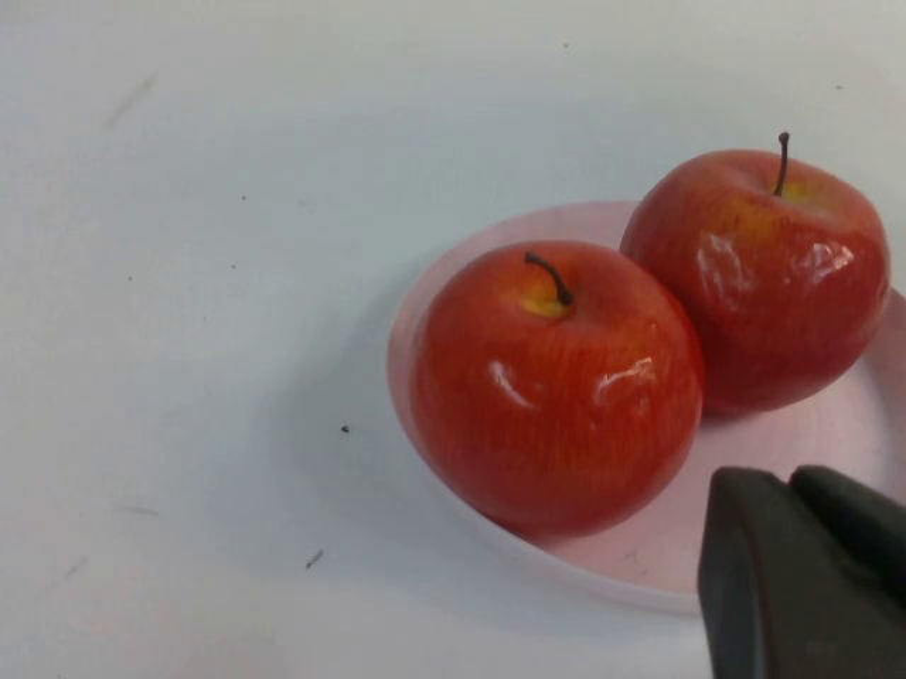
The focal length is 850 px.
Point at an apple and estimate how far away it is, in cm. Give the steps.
Location: (558, 382)
Edges: (409, 387), (702, 387)
Apparent span = 702 - 409 = 293 px
Physical span ~ 7.6 cm
Distance = focal length * physical span / apparent span = 850 * 7.6 / 293 = 22.0 cm
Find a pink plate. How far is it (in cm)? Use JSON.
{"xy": [640, 562], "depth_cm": 24.4}
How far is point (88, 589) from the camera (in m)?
0.24
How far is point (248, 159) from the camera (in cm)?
41.8
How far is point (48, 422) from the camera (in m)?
0.29
